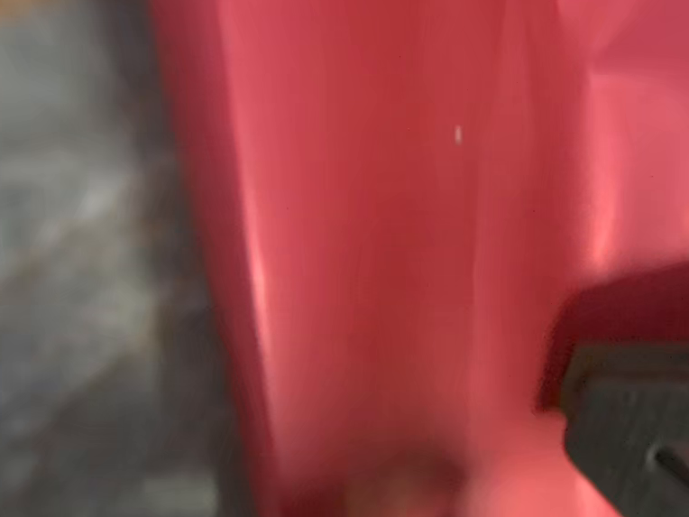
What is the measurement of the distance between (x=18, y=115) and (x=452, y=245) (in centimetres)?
4.6

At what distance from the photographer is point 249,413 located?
7.1 centimetres

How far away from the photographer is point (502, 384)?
90 millimetres

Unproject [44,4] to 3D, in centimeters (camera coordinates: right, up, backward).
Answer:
(-2.2, 1.8, -5.2)

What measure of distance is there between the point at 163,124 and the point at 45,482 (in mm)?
32

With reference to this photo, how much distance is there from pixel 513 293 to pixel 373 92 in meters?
0.036

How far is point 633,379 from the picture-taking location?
0.083 meters

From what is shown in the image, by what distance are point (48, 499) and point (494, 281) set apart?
0.178 ft

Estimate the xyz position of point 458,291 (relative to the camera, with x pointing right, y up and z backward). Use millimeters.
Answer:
(16, -4, -80)

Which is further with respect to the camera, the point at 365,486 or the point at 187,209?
the point at 365,486

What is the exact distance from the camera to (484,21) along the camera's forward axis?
6.6cm

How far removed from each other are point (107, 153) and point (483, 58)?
40 mm

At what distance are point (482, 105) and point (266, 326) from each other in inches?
1.34

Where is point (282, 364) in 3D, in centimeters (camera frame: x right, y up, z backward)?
(-0.6, -1.1, -7.1)

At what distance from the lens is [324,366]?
0.074m

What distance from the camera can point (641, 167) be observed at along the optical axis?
84 mm

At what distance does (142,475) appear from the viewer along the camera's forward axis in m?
0.066

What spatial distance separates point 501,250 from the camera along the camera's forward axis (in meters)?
0.081

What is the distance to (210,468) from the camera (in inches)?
2.77
